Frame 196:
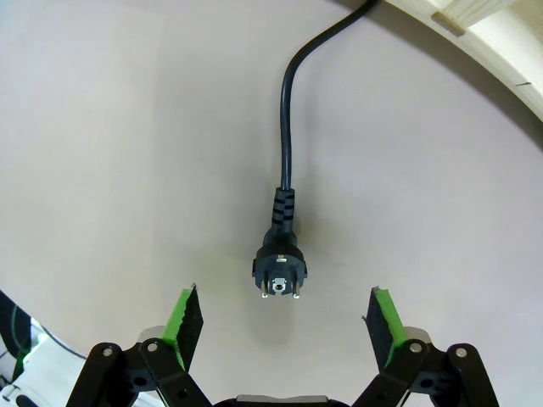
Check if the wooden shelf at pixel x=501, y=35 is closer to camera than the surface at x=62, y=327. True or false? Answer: True
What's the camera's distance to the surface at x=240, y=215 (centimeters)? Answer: 22.3 cm
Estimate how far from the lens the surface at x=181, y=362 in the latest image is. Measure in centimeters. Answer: 9.8 cm
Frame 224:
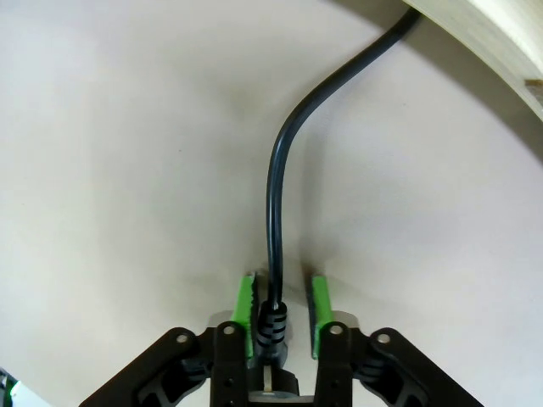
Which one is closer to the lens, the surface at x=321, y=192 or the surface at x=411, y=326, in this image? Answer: The surface at x=321, y=192
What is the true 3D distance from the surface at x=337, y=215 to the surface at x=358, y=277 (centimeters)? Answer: 3.7 cm
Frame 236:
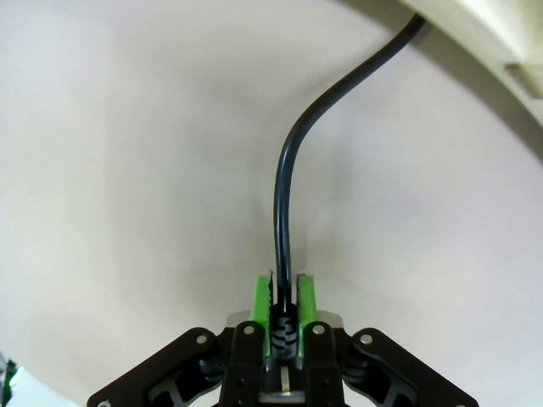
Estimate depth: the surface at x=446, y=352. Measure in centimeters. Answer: 19.1 cm
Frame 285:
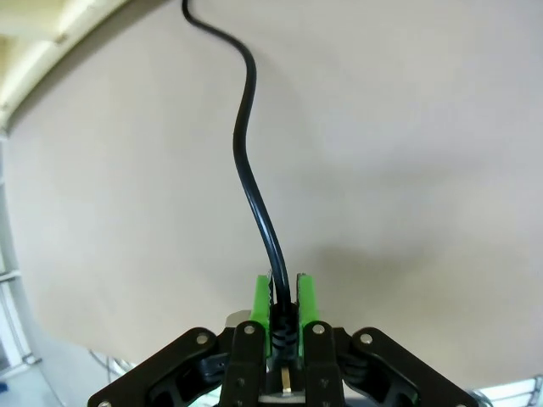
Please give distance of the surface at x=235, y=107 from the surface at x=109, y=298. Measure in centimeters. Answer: 27.8 cm
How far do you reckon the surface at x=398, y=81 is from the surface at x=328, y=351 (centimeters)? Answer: 17.9 cm
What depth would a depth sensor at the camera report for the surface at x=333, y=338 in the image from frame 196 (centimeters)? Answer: 24.1 cm
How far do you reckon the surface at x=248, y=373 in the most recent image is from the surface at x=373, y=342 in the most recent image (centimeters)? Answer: 4.3 cm
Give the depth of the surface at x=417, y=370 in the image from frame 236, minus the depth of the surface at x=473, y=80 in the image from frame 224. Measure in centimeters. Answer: -4.3 cm
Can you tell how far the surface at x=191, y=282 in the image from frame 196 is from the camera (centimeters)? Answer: 23.7 cm
